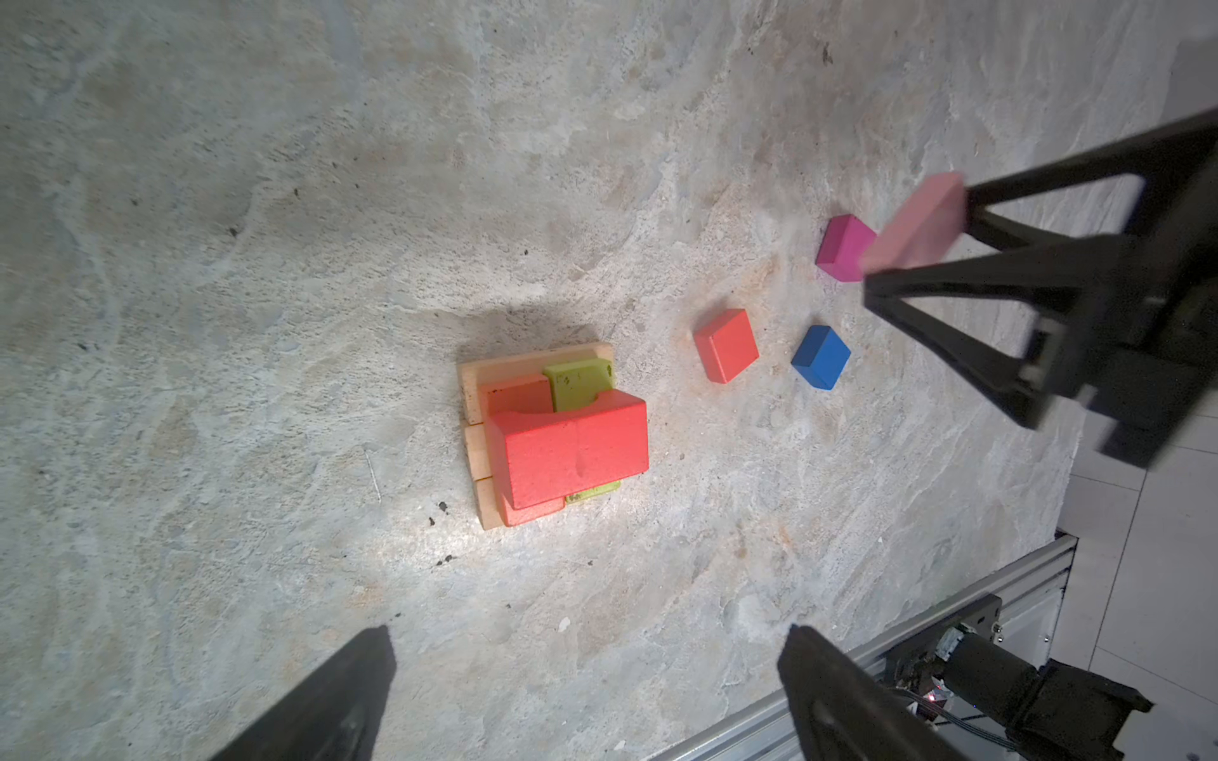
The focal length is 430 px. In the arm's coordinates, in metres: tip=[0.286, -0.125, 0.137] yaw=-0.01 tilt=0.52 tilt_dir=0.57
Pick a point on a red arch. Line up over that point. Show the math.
Red arch: pixel (574, 451)
Spot straight below the gripper: (478, 476)
Error right in the image ≈ 0.028 m
Error up in the image ≈ 0.019 m
Image right, in the arm's axes = (cos(yaw), sin(yaw)) = (cos(-0.01), sin(-0.01)) = (1.000, -0.010)
Image up, in the arm's axes = (-sin(yaw), cos(yaw)) = (0.010, 1.000)
Move = error right * image right + error up * image up = 0.028 * (1.000, -0.010) + 0.019 * (0.010, 1.000) = (0.028, 0.019) m
Target = tip + move = (0.286, -0.125) + (0.028, 0.019) = (0.314, -0.106) m
Length of the move = sqrt(0.028^2 + 0.019^2) = 0.034 m
Lined up before the move (within 0.02 m)? 0.034 >= 0.02, so no
